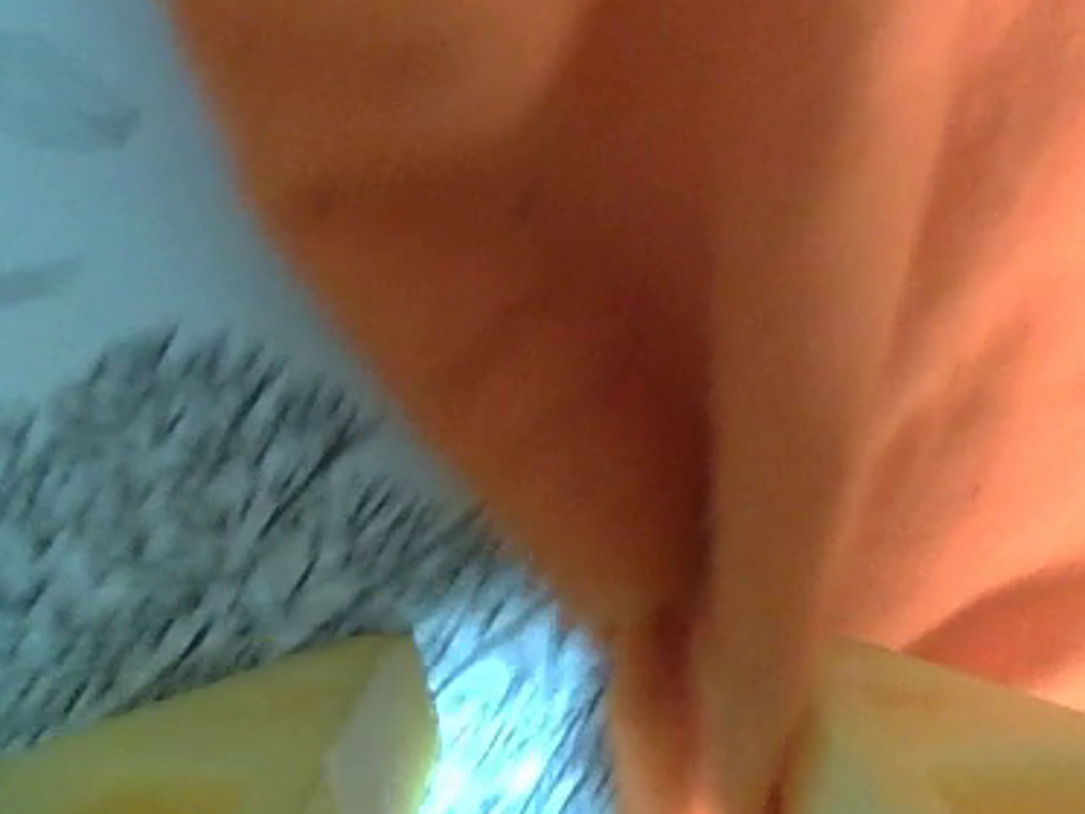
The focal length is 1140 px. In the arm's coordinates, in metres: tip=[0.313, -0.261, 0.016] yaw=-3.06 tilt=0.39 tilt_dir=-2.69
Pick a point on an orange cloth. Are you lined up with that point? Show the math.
Orange cloth: at (847, 53)
Going straight down, the gripper lands at: (570, 663)
Gap right in the image ≈ 0.020 m
Gap up in the image ≈ 0.052 m
Image right, in the arm's axes = (cos(yaw), sin(yaw)) = (cos(-3.06), sin(-3.06)) = (-0.997, -0.082)
Image up, in the arm's axes = (-sin(yaw), cos(yaw)) = (0.082, -0.997)
Move = gap right × image right + gap up × image up = 0.020 × (-0.997, -0.082) + 0.052 × (0.082, -0.997) = (-0.016, -0.053) m
Target = tip + move = (0.313, -0.261) + (-0.016, -0.053) = (0.297, -0.314) m
Distance to move = √((-0.016)² + (-0.053)²) = 0.055 m
Lined up (within 0.02 m)? 0.055 ≥ 0.02, so no
